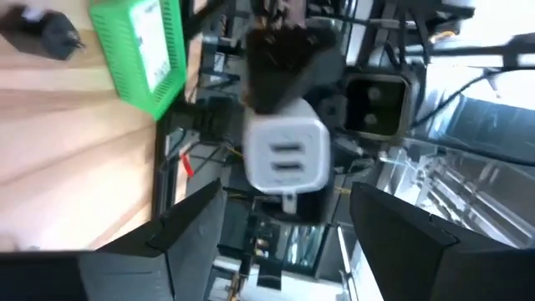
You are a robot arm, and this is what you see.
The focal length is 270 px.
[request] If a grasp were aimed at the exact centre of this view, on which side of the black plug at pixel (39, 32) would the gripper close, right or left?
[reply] right
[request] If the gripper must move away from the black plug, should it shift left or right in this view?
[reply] right
